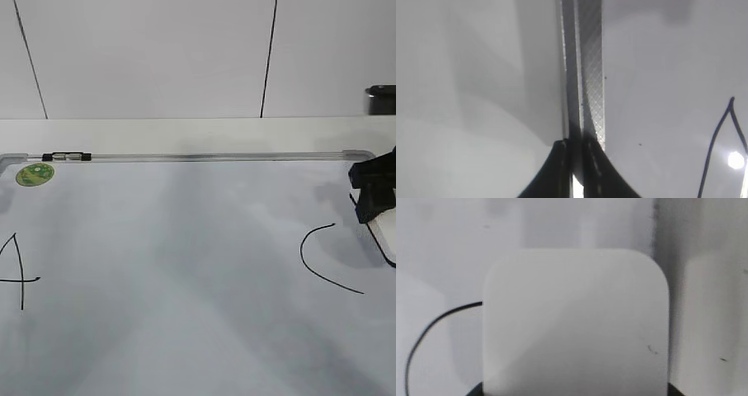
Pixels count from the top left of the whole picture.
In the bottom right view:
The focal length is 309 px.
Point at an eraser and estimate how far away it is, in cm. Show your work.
Pixel: (575, 355)
Edges: (483, 374), (667, 375)
Apparent size = √((667 - 483)² + (375 - 374)²) = 184 px
True size ≈ 6.0 cm
Depth = focal length · true size / apparent size = 309 · 6.0 / 184 = 10.1 cm
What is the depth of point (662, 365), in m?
0.10
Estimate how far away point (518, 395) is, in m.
0.10
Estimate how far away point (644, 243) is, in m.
0.17
